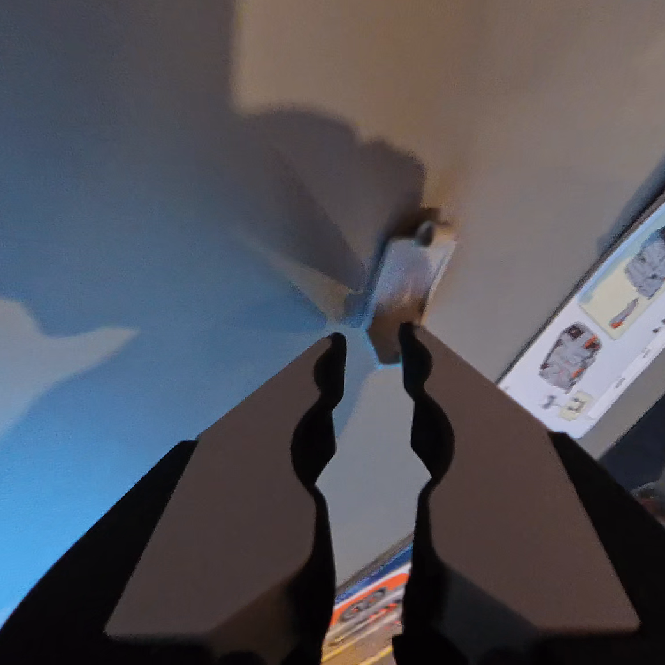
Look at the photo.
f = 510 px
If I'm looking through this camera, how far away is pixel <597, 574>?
around 6.4 cm
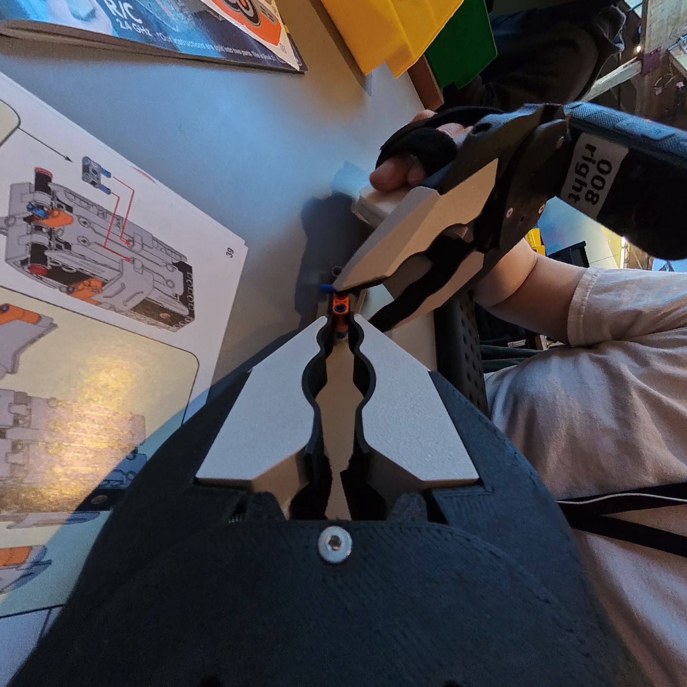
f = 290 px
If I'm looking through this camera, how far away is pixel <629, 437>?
around 27.3 cm
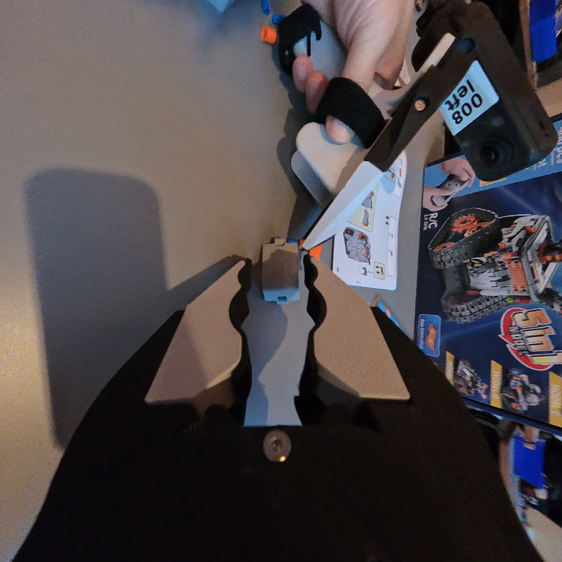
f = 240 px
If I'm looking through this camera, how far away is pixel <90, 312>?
around 10.4 cm
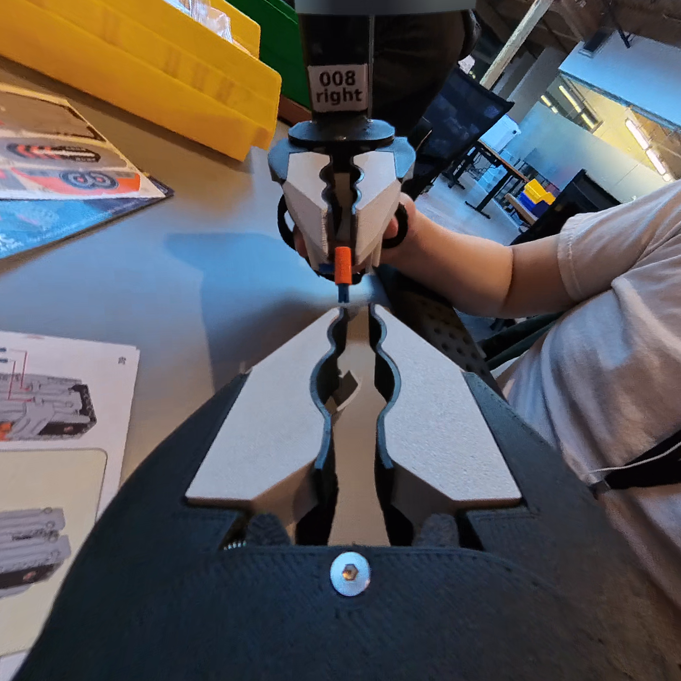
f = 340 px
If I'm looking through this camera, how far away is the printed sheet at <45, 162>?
around 24.4 cm
